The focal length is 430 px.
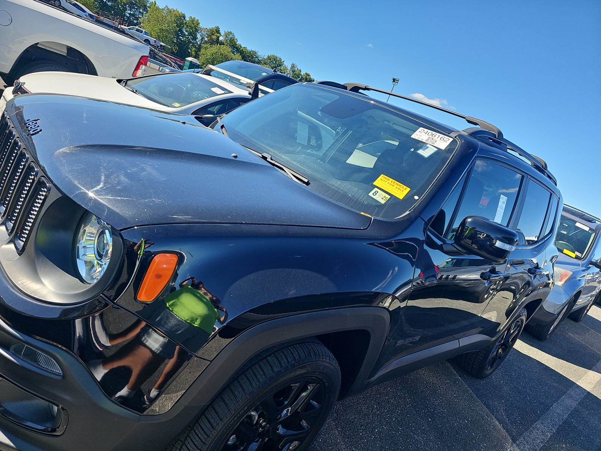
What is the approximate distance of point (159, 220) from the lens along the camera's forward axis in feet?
4.39

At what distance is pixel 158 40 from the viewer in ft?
162

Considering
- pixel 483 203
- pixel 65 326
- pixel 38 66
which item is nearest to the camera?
pixel 65 326

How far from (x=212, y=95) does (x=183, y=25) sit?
62830mm

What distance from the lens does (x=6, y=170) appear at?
1730 millimetres

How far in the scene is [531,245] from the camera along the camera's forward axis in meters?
3.47

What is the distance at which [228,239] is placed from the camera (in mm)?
1405

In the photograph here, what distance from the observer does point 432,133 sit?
2.54 m

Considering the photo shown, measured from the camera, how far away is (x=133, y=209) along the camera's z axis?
4.42 feet

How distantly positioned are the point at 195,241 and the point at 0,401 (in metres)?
0.79

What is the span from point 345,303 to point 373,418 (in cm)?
153

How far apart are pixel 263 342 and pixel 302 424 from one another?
0.73m

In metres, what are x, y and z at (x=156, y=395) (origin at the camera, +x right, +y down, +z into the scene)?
(-0.45, 0.53, 1.33)

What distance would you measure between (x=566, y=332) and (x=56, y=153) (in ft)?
25.9

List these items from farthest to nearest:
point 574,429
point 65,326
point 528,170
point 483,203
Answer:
point 574,429 > point 528,170 > point 483,203 > point 65,326

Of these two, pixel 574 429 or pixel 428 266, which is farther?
pixel 574 429

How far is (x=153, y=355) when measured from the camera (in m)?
1.30

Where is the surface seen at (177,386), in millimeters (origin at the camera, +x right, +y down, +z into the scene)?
(-386, 505, 1344)

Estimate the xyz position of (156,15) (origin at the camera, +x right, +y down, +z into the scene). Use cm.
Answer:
(-1870, -2731, 5562)

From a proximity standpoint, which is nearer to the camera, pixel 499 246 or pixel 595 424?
pixel 499 246

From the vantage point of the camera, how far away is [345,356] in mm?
2051

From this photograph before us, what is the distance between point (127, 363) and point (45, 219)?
22.6 inches

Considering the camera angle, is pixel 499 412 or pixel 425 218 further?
pixel 499 412
